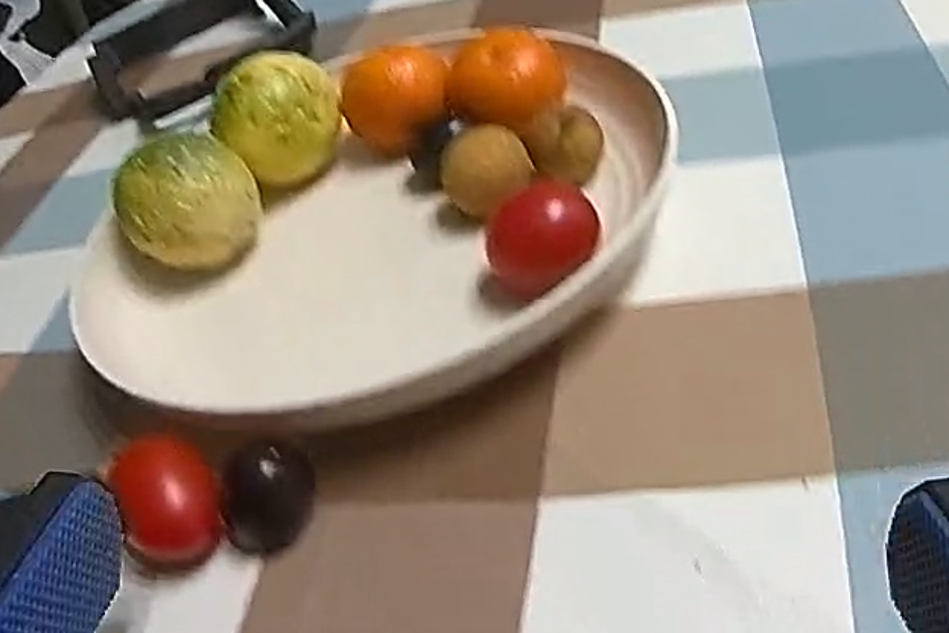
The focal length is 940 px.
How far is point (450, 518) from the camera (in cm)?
22.3
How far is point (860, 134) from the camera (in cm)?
31.6
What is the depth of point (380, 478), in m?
0.240
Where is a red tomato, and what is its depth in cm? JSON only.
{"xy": [549, 227], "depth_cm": 26.5}
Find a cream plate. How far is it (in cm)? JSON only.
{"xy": [364, 309], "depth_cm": 29.8}
